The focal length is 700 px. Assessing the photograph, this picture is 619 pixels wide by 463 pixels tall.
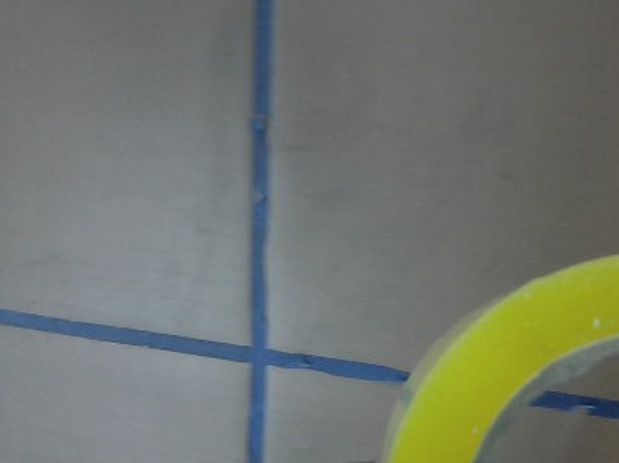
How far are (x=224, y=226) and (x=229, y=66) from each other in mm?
86

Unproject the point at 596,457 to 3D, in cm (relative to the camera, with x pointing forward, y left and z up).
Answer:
(35.4, -15.0, -11.8)

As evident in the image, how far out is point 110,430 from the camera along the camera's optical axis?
44.2cm

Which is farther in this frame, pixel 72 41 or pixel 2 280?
pixel 2 280

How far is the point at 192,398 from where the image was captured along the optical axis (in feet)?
1.380

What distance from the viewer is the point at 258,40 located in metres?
0.369

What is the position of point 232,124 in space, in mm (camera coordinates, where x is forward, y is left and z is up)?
(382, 40, 57)

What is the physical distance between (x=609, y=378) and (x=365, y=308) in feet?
0.429

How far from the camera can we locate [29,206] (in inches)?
16.91

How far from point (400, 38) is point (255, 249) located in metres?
0.136

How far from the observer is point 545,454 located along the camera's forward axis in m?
0.362

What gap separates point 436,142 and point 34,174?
0.769ft

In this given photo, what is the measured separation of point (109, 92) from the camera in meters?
0.400

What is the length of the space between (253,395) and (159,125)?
16.0 centimetres

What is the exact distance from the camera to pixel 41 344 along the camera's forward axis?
446 mm

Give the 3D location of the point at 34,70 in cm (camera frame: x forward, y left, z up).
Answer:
(41.2, 15.3, 9.0)

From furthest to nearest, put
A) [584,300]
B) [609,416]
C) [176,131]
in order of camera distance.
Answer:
[176,131], [609,416], [584,300]

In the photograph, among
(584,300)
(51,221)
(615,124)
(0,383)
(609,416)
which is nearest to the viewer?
(584,300)

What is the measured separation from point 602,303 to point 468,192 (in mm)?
227

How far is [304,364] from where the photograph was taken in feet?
1.296

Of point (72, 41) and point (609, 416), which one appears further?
point (72, 41)

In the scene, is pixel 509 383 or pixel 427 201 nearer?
pixel 509 383

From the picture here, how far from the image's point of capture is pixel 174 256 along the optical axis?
0.407 m
